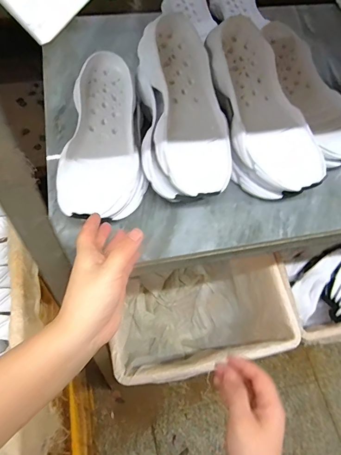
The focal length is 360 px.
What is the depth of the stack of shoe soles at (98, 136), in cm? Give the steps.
Endpoints: (105, 50), (105, 219)
Actual size ~ 24.6 cm
Apparent size = 219 - 50 = 169 px
Distance = focal length * actual size / apparent size = 360 * 24.6 / 169 = 52.4 cm
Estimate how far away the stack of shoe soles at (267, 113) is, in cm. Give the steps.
Endpoints: (216, 26), (294, 192)
Actual size ~ 27.4 cm
Apparent size = sqrt((294 - 216)**2 + (192 - 26)**2) = 183 px
Distance = focal length * actual size / apparent size = 360 * 27.4 / 183 = 53.9 cm
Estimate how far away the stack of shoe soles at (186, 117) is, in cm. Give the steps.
Endpoints: (174, 13), (190, 197)
Actual size ~ 27.1 cm
Apparent size = sqrt((190 - 174)**2 + (197 - 13)**2) = 185 px
Distance = focal length * actual size / apparent size = 360 * 27.1 / 185 = 52.7 cm
